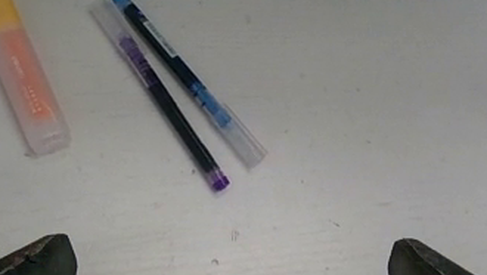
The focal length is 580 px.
Prompt: How far is the blue pen at (x=177, y=67) in front of your fingers, counting only the gripper's forward direction?
A. 28.6 centimeters
B. 20.2 centimeters
Response: B

Prompt: Relative to the gripper, is the orange highlighter at (x=15, y=76) on the left?
A. No
B. Yes
Response: B

Prompt: How much further along its pointing direction must the tool tip go to reach the level of the purple pen at (x=166, y=113)?
A. 7.0 centimeters
B. 11.1 centimeters
C. 17.4 centimeters
D. 4.5 centimeters
Response: C

Prompt: can u tell if the blue pen at (x=177, y=67) is left or right of gripper
A. left
B. right
Response: A

Prompt: In image terms, is the purple pen at (x=166, y=113) left of the end effector?
A. Yes
B. No
Response: A

Prompt: How far ahead, along the approach direction, is the orange highlighter at (x=15, y=76) from the gripper fingers?
A. 17.0 centimeters
B. 57.8 centimeters
C. 31.4 centimeters
Response: A

